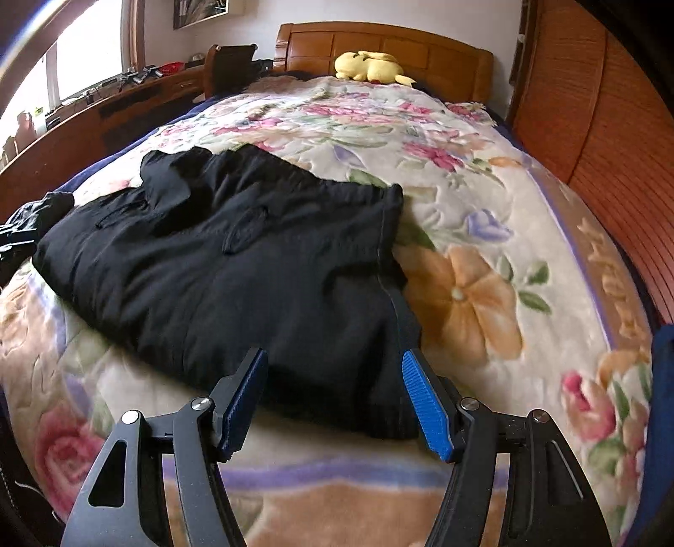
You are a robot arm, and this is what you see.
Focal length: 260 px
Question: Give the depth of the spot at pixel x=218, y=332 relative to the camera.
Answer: 15.3cm

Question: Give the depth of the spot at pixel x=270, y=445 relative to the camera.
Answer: 14.7cm

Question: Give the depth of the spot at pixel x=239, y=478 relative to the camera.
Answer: 12.9cm

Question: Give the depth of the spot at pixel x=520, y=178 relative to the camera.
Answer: 43.5cm

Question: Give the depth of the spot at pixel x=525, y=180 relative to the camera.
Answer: 42.8cm

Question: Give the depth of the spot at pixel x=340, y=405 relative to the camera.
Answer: 13.6cm

